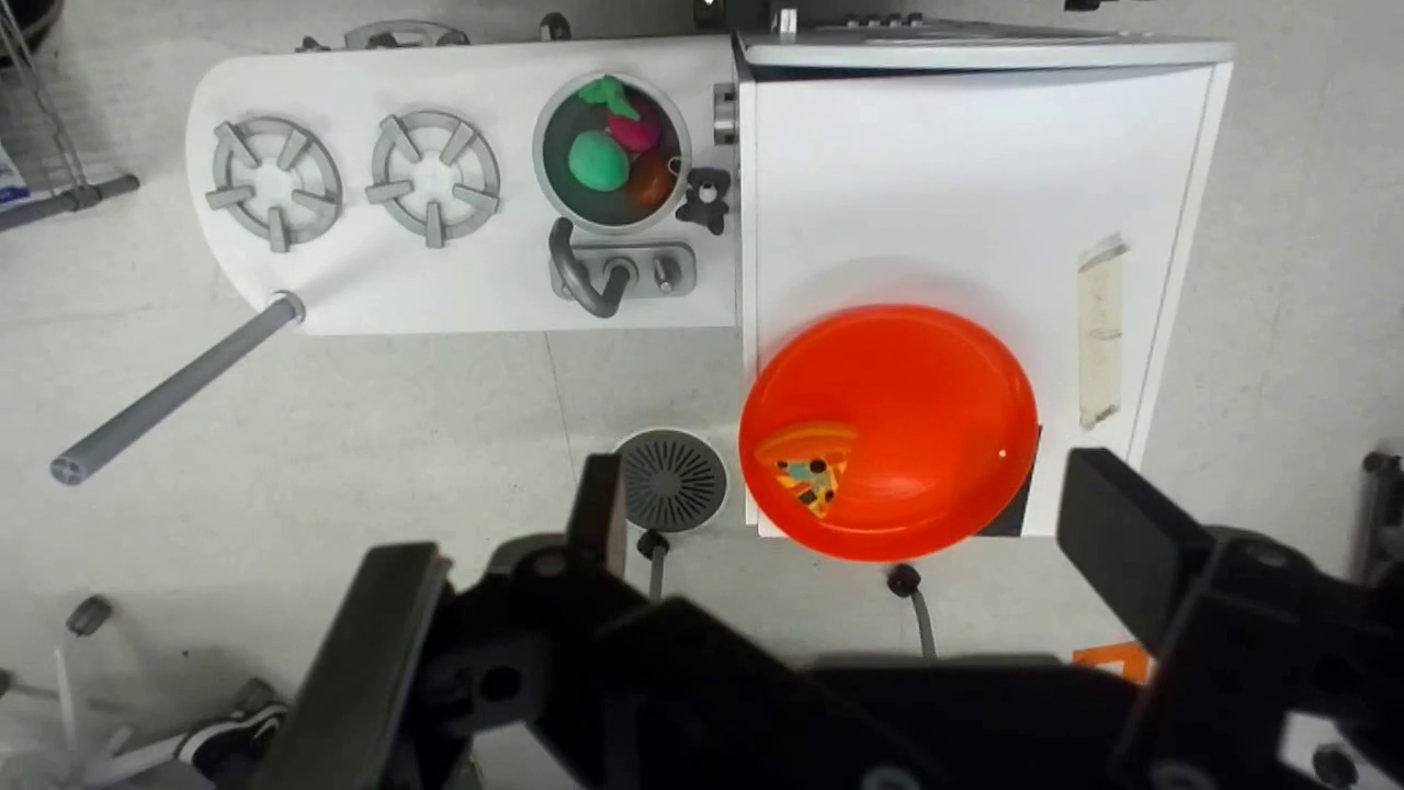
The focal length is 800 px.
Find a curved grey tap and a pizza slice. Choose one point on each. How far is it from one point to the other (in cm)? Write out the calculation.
Curved grey tap: pixel (601, 303), depth ~ 73.3 cm
Pizza slice: pixel (806, 451), depth ~ 51.2 cm
Difference across the image ~ 19.8 cm
Depth difference = 73.3 - 51.2 = 22.1 cm
Distance = sqrt(difference across the image**2 + depth difference**2) = sqrt(19.8**2 + 22.1**2) = 29.7 cm
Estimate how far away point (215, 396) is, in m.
1.472
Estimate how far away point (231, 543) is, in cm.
162.2
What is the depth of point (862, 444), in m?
0.522
